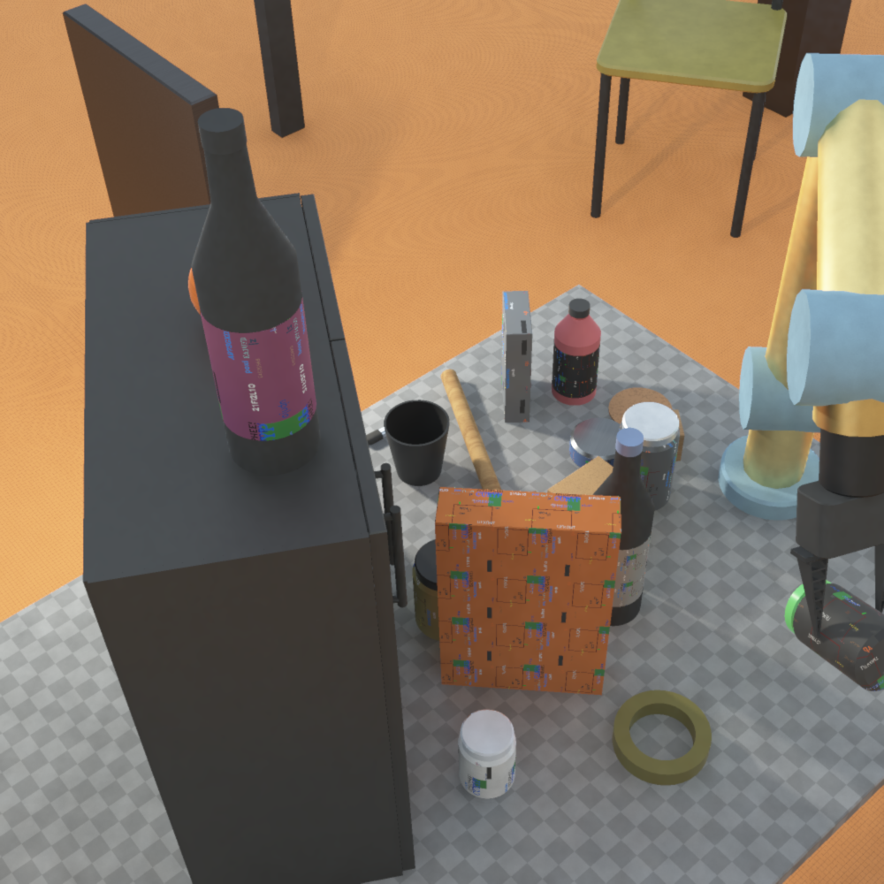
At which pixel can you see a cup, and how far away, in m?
[417,430], 1.786 m

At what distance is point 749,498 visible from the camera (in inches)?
66.82

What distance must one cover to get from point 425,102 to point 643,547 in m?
2.690

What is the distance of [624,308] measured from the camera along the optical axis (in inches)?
125.21

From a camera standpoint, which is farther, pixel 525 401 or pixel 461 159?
pixel 461 159

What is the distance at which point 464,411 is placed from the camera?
1838 millimetres

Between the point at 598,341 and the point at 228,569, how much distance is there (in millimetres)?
963

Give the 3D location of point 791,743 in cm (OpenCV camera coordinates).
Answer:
(40.8, 35.1, 147.1)

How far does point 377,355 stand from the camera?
307.7 centimetres

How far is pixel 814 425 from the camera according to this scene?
1.602 meters

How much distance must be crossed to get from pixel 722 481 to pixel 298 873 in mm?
788

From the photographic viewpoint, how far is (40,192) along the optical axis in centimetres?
361.0

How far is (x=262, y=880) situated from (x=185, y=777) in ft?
0.747

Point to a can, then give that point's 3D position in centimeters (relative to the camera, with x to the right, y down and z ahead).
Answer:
(593,440), at (21.4, -0.2, 177.7)

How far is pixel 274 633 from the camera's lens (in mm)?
1027

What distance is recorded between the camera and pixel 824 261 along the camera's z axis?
1206 millimetres

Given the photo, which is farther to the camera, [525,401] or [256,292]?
[525,401]

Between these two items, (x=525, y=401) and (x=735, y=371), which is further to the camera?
(x=735, y=371)

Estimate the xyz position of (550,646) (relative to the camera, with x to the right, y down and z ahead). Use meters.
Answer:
(0.126, 0.237, 1.461)
